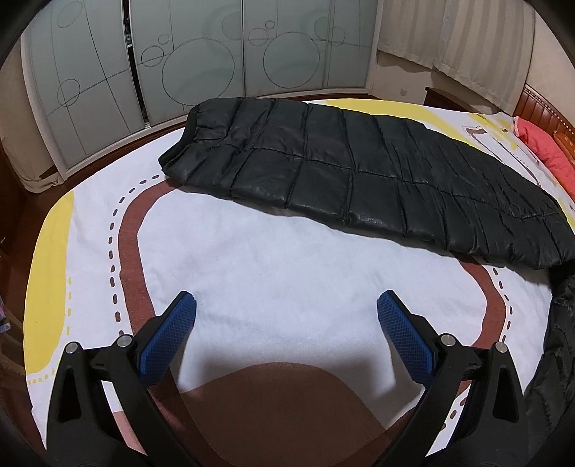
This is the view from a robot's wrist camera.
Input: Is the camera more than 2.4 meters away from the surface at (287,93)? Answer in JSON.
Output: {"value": false}
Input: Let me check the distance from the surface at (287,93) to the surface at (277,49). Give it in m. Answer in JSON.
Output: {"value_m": 0.40}
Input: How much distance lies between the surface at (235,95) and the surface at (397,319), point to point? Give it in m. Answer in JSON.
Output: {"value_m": 1.67}
